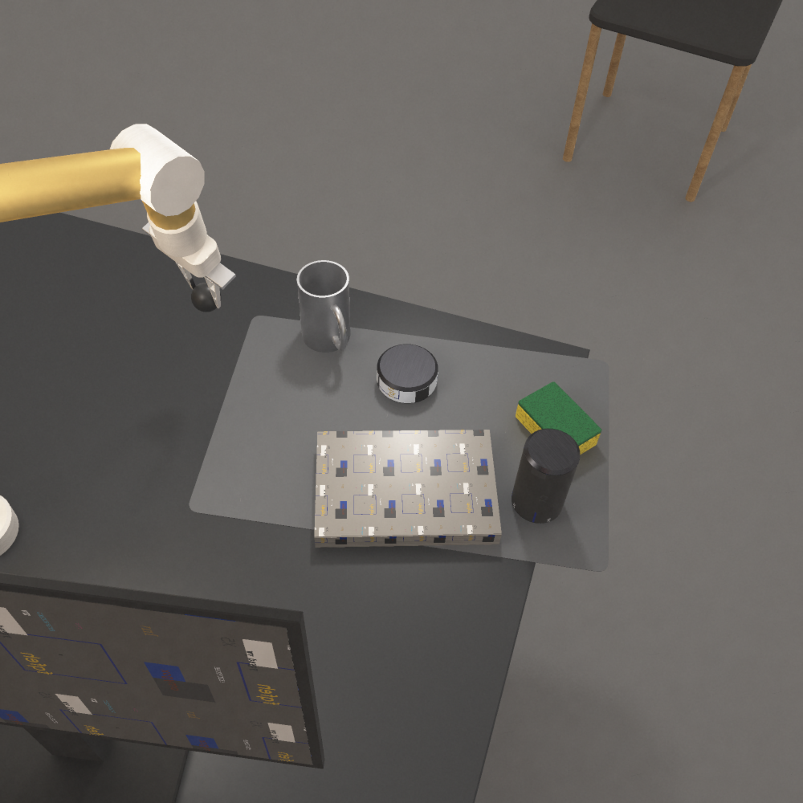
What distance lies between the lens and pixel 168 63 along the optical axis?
2.86 metres

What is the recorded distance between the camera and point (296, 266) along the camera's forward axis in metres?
2.31

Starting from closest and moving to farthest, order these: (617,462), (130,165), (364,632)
(130,165) → (364,632) → (617,462)

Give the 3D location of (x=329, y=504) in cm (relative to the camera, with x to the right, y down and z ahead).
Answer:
(-8.9, 12.8, 107.1)

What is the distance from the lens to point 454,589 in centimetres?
103.7

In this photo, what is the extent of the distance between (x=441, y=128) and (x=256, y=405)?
1.76 m

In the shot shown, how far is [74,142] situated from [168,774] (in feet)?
7.18

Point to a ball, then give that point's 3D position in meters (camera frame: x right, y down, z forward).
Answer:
[203,298], at (-0.249, -0.130, 1.091)

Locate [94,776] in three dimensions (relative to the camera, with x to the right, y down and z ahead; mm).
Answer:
(-316, 385, 890)

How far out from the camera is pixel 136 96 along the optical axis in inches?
107.98

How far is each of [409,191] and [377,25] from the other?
2.934 ft

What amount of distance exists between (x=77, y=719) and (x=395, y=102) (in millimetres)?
2383

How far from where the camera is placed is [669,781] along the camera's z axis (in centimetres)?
155.5

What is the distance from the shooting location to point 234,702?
648 millimetres

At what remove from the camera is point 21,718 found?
0.76 meters

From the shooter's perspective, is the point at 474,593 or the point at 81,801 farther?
the point at 474,593

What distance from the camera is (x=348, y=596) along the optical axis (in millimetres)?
1028

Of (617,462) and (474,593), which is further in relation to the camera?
(617,462)
